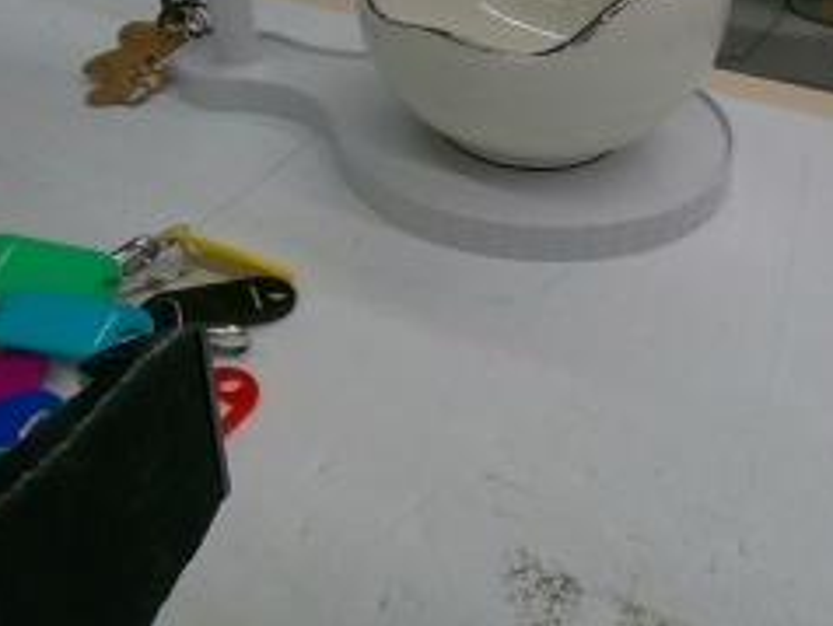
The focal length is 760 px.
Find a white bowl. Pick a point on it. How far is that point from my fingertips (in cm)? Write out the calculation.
Where the fingertips would meet: at (560, 365), depth ≈ 11.2 cm
White bowl: at (544, 5), depth ≈ 31.5 cm
Forward = object depth − fingertip depth = 31.5 − 11.2 = 20.3 cm
Right of the fingertips ≈ 0.9 cm
Down from the fingertips ≈ -13.7 cm
Distance = √(forward² + right² + down²) = √(20.3² + 0.9² + (-13.7)²) = 24.5 cm
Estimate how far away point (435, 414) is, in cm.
21.3
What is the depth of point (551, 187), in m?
0.28
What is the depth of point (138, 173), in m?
0.30
